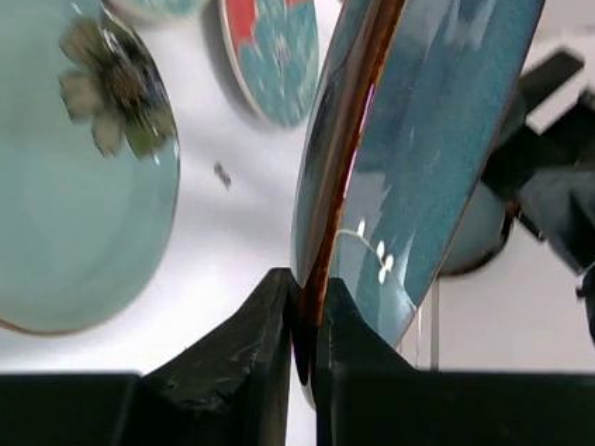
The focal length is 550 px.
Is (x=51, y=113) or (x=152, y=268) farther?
(x=152, y=268)

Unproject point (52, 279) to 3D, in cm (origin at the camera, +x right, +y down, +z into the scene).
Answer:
(-13.5, 3.1, 31.4)

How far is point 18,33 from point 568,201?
0.986ft

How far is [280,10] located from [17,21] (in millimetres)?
345

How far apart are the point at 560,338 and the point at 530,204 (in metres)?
0.706

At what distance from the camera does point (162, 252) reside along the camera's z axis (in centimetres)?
38.5

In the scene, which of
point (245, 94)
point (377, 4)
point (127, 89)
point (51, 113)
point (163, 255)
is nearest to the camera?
point (377, 4)

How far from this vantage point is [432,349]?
0.954m

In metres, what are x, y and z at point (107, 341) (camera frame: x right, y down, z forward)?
(-0.123, 0.077, 0.368)

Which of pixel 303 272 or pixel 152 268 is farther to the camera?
pixel 152 268

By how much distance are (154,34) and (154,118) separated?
0.072m

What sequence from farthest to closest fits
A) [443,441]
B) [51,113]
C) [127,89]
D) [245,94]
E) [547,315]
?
[547,315], [245,94], [127,89], [51,113], [443,441]

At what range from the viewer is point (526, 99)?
1.121 ft

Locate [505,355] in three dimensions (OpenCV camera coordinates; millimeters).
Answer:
(349, 221, 904)

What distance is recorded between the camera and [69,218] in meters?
0.331

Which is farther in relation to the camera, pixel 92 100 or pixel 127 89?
pixel 127 89

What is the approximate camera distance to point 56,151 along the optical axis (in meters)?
0.324

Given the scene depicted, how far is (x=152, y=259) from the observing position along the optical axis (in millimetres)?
378

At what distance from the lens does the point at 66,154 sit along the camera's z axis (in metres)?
0.330

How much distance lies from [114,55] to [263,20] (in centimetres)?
23.9

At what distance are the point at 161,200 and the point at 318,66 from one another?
337 mm

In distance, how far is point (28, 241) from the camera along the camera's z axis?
0.303m

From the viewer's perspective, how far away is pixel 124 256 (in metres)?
0.364
